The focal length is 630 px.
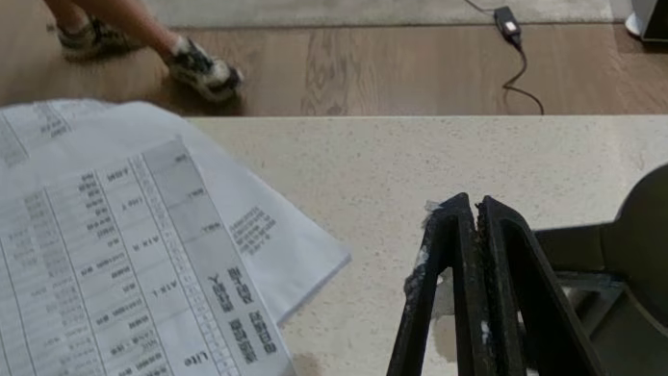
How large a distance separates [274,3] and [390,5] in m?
0.351

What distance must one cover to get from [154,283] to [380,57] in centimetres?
142.5

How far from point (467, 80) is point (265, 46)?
0.594 metres

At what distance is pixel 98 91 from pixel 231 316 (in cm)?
147.3

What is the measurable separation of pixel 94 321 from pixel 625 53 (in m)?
1.687

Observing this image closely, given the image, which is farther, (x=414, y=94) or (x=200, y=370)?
(x=414, y=94)

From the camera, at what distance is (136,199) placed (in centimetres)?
56.3

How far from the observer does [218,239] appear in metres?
0.529

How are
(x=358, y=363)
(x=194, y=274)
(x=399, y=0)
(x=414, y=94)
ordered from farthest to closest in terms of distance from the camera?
(x=399, y=0) → (x=414, y=94) → (x=194, y=274) → (x=358, y=363)

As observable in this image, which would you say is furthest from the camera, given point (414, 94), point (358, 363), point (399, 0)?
point (399, 0)

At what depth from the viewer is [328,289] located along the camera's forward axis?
1.626ft

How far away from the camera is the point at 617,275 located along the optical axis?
0.927 feet

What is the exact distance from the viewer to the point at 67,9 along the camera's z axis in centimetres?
173.8

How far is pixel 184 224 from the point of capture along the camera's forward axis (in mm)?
542

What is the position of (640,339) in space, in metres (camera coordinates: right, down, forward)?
(0.151, 0.075, 0.286)

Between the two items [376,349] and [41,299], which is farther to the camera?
[41,299]

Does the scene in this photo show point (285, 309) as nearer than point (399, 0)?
Yes

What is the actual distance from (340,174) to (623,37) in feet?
5.055

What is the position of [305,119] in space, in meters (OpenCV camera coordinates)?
(-0.026, -0.064, 0.605)

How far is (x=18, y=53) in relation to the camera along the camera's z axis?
1905 mm

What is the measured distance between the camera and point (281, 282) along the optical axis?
0.501 metres

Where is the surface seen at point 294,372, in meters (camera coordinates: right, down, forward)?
(-0.030, 0.137, 0.458)

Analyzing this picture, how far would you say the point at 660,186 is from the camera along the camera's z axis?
304mm
